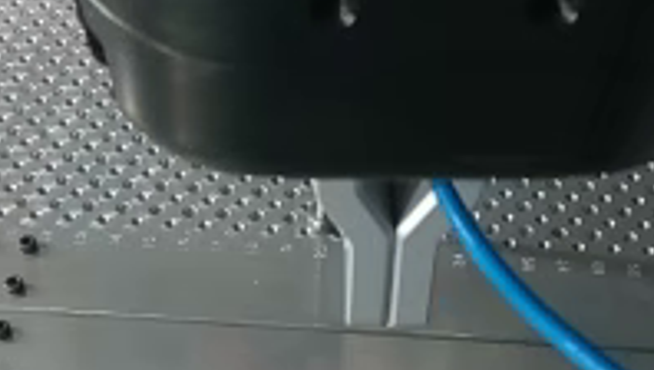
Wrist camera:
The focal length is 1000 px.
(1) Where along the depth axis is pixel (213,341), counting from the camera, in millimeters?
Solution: Approximately 530 mm.
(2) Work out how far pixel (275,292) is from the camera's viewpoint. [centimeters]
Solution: About 55.6 cm from the camera.
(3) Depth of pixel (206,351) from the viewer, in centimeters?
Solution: Estimated at 52.7 cm.
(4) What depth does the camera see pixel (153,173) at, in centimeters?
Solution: Looks like 61.7 cm.
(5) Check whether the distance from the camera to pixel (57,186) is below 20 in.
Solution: no
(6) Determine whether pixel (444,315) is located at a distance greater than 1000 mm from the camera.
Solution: no
